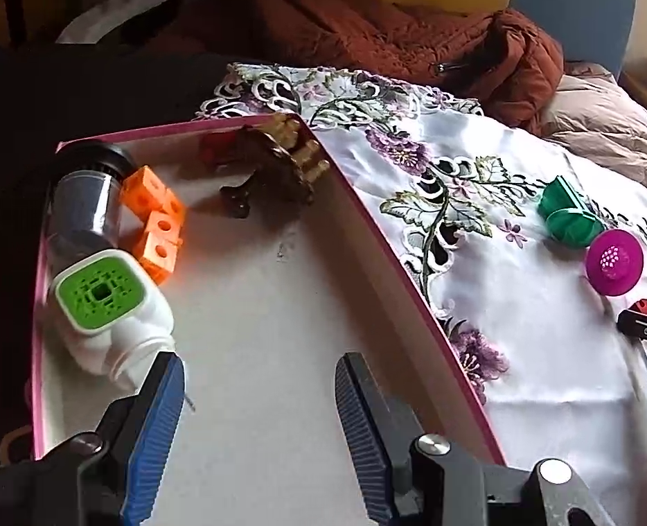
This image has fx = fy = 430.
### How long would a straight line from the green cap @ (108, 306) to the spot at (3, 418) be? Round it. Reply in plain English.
Straight-line distance, the green cap @ (108, 306) to the spot at (3, 418): 9 cm.

